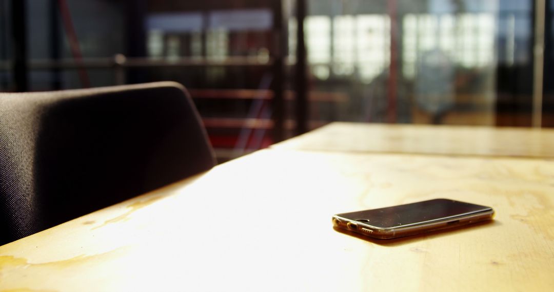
Q: distance from camera to the smartphone at (x=413, y=218)?
Options: 30.0 inches | 17.8 inches
A: 30.0 inches
Q: distance from camera to pixel (x=56, y=215)?
Options: 36.6 inches | 23.8 inches
A: 36.6 inches
Q: distance from camera to pixel (x=61, y=194)?
Options: 37.3 inches | 19.6 inches | 10.3 inches | 5.4 inches
A: 37.3 inches
Q: distance from camera to pixel (x=35, y=211)?
Options: 98.4 inches | 58.8 inches | 21.0 inches | 35.1 inches
A: 35.1 inches
Q: distance from camera to pixel (x=45, y=219)?
Options: 35.9 inches | 24.0 inches | 16.0 inches | 53.7 inches
A: 35.9 inches
Q: Next, the distance between pixel (x=56, y=215) and the smartphone at (x=413, y=218).
Options: 23.9 inches | 16.3 inches
A: 16.3 inches
Q: In the actual world, pixel (x=35, y=211) is how far from pixel (x=61, y=194)?
Options: 2.3 inches | 1.2 inches
A: 2.3 inches
